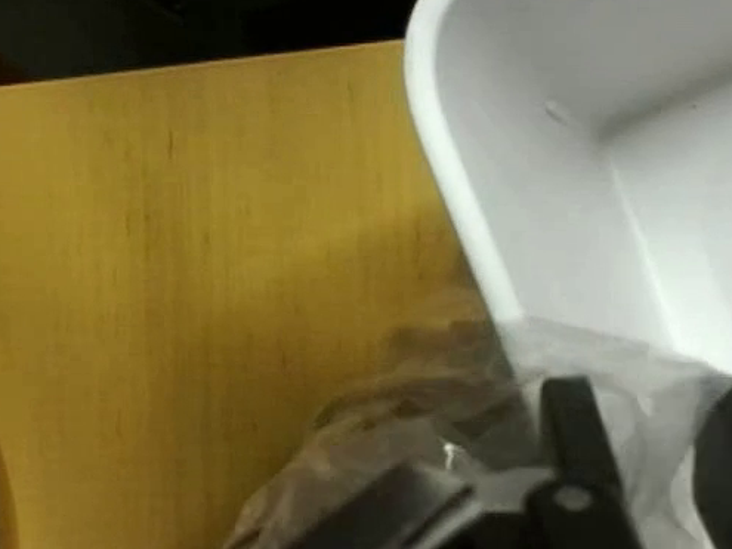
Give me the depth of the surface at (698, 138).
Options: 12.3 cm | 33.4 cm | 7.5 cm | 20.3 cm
33.4 cm

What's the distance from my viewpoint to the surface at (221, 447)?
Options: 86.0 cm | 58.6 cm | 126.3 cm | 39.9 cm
39.9 cm

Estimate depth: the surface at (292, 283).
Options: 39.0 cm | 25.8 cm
39.0 cm

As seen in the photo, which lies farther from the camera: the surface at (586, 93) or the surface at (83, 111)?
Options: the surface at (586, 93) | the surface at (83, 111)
the surface at (83, 111)

